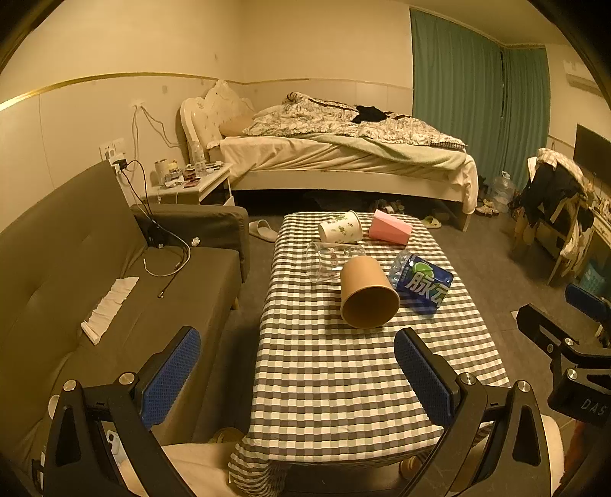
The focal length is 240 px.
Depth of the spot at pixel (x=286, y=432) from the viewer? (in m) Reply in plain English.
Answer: The range from the camera to the spot at pixel (x=286, y=432) is 0.223 meters.
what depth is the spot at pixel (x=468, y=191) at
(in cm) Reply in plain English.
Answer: The spot at pixel (x=468, y=191) has a depth from the camera of 132.1 centimeters.
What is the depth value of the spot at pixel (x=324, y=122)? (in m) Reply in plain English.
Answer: The camera is separated from the spot at pixel (x=324, y=122) by 1.440 meters.
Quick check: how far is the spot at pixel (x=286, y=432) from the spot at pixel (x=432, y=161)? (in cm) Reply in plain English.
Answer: The spot at pixel (x=286, y=432) and the spot at pixel (x=432, y=161) are 159.5 centimeters apart.
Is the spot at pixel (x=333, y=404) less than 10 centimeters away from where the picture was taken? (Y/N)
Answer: N
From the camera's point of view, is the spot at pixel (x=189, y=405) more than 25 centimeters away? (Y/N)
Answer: Y
